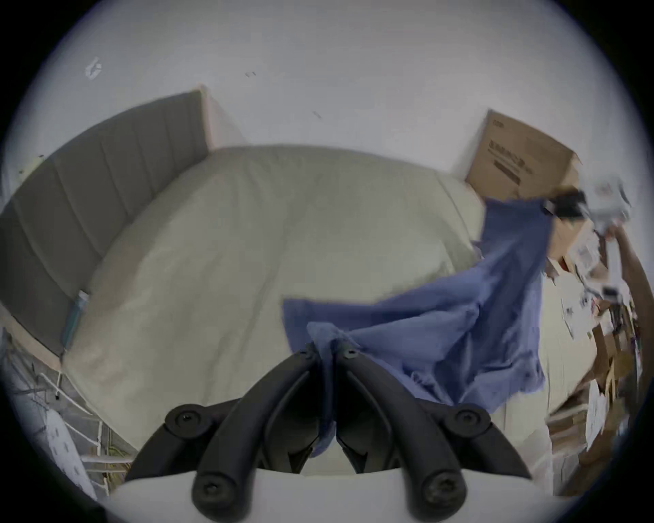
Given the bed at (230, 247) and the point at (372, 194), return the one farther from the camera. the point at (372, 194)
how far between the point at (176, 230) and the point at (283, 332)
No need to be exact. 38 cm
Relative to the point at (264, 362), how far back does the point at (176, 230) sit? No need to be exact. 15 cm
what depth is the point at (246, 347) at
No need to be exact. 24 cm
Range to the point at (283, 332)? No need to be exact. 26 cm
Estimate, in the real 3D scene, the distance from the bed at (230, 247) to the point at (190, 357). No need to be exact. 22 cm
